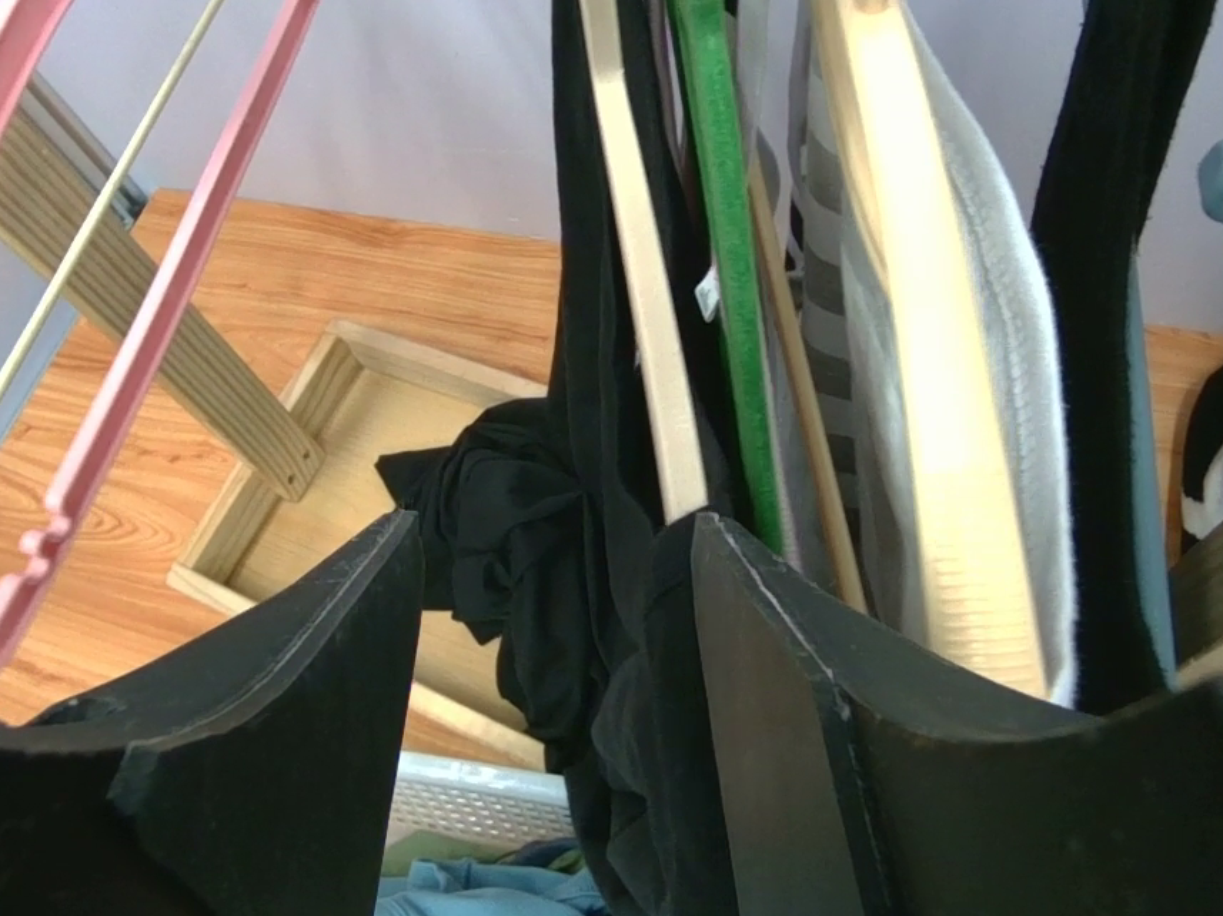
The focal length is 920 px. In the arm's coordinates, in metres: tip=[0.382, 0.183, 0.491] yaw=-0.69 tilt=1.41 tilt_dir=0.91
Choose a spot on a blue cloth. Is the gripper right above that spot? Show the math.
Blue cloth: at (465, 901)
Going straight down, the gripper lands at: (709, 837)
Error right in the image: about -0.115 m
Error up in the image: about -0.038 m
Image right, in the arm's axes = (cos(yaw), sin(yaw)) = (cos(-0.69), sin(-0.69)) = (0.771, -0.637)
Image up, in the arm's axes = (-sin(yaw), cos(yaw)) = (0.637, 0.771)
Move = error right * image right + error up * image up = -0.115 * (0.771, -0.637) + (-0.038) * (0.637, 0.771) = (-0.113, 0.044) m
Goal = tip + move = (0.382, 0.183) + (-0.113, 0.044) = (0.269, 0.227) m
Distance to move = sqrt((-0.113)^2 + 0.044^2) = 0.121 m
Lined up (within 0.02 m)? 0.121 >= 0.02, so no
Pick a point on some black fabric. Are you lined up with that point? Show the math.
Black fabric: at (561, 568)
Going straight down, the gripper lands at: (709, 837)
Error right in the image: about -0.073 m
Error up in the image: about 0.146 m
Image right, in the arm's axes = (cos(yaw), sin(yaw)) = (cos(-0.69), sin(-0.69)) = (0.771, -0.637)
Image up, in the arm's axes = (-sin(yaw), cos(yaw)) = (0.637, 0.771)
Move = error right * image right + error up * image up = -0.073 * (0.771, -0.637) + 0.146 * (0.637, 0.771) = (0.037, 0.159) m
Goal = tip + move = (0.382, 0.183) + (0.037, 0.159) = (0.419, 0.342) m
Distance to move = sqrt(0.037^2 + 0.159^2) = 0.163 m
Lined up (within 0.02 m)? 0.163 >= 0.02, so no
